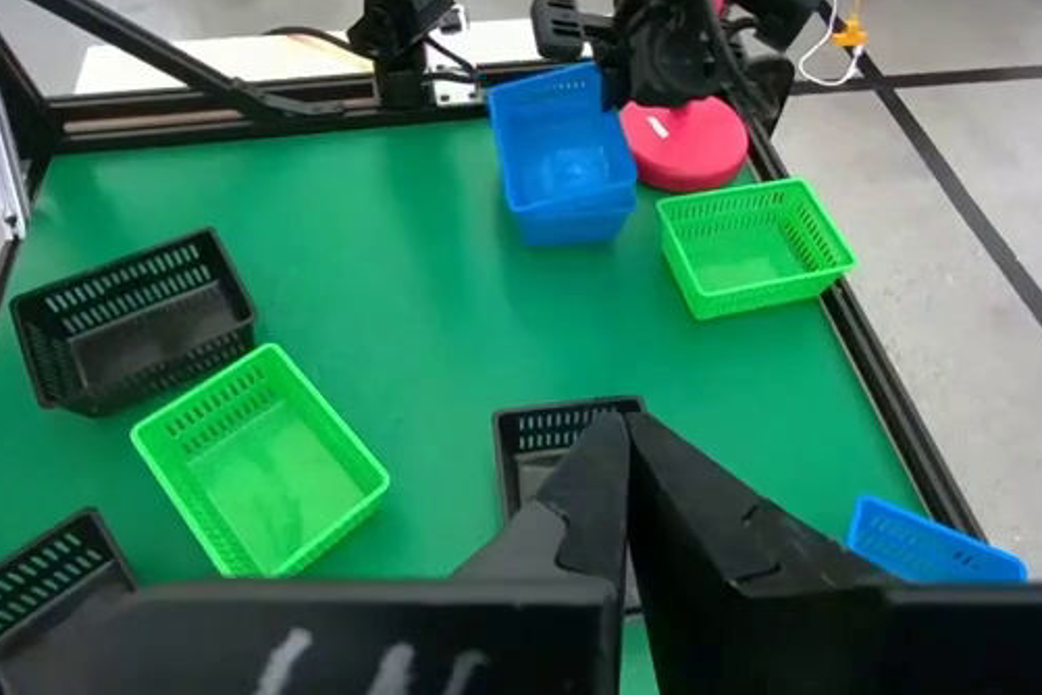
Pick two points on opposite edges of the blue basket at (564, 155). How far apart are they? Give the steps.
Physical size ≈ 16.8 cm
Opposite edges: (543, 74), (584, 239)
Size in the image = √((584 - 543)² + (239 - 74)²) = 170 px
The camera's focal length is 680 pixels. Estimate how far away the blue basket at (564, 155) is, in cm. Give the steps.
Distance from the camera = focal length × physical size / size in the image = 680 × 16.8 / 170 = 67.2 cm
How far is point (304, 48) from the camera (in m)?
0.784
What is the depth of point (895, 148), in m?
2.054
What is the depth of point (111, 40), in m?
0.594
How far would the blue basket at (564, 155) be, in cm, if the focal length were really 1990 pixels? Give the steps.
Distance from the camera = focal length × physical size / size in the image = 1990 × 16.8 / 170 = 196.7 cm
